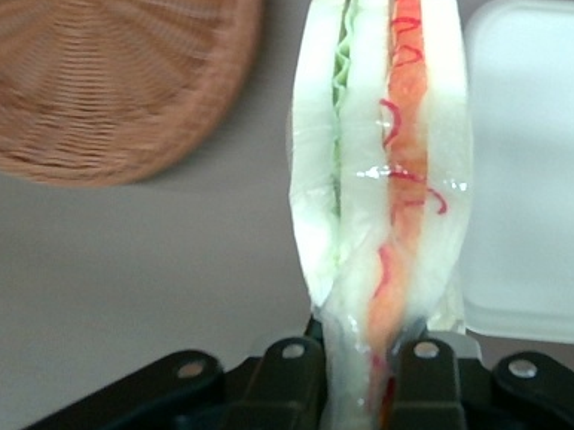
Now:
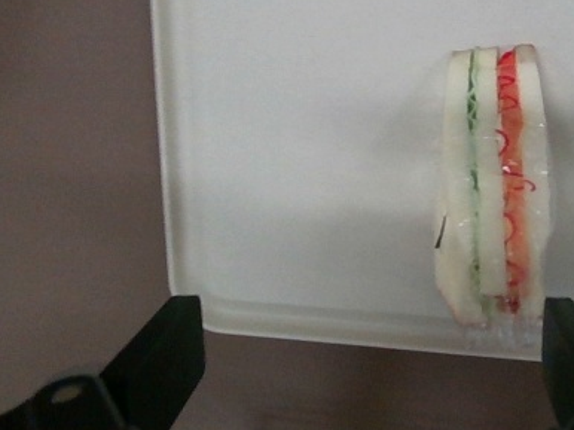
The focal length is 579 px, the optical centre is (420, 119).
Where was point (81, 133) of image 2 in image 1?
hidden
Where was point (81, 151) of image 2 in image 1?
hidden
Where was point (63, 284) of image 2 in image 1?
hidden
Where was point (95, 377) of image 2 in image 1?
on the gripper
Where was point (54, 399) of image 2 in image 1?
on the gripper
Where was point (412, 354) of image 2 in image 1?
out of view
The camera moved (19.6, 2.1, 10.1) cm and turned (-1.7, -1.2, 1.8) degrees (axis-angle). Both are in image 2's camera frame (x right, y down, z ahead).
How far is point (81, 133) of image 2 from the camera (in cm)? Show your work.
Same point in image 1: hidden, so can't triangulate
Depth by eye ~ 35.8 cm
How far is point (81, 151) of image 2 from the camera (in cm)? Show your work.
Same point in image 1: hidden, so can't triangulate
Depth by eye ~ 36.0 cm
